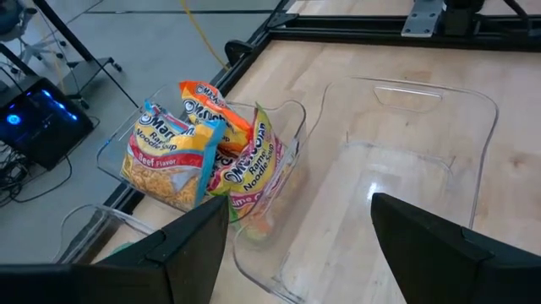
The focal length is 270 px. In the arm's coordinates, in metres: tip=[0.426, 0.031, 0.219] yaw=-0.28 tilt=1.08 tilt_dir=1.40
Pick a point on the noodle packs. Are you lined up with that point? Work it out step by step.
Noodle packs: at (199, 156)
Going straight down, the gripper lands: below the picture
Offset right in the picture ≈ -0.128 m
Offset up in the picture ≈ 0.157 m
Picture right, in the arm's axes = (cos(yaw), sin(yaw)) = (cos(-0.28), sin(-0.28)) = (0.961, -0.276)
Picture up, in the arm's axes = (-sin(yaw), cos(yaw)) = (0.276, 0.961)
Move = offset right × picture right + offset up × picture up = -0.128 × (0.961, -0.276) + 0.157 × (0.276, 0.961) = (-0.080, 0.186) m
Goal = tip + move = (0.426, 0.031) + (-0.080, 0.186) = (0.346, 0.217) m
Distance to move = √((-0.080)² + 0.186²) = 0.202 m
Lined up (within 0.02 m)? 0.202 ≥ 0.02, so no
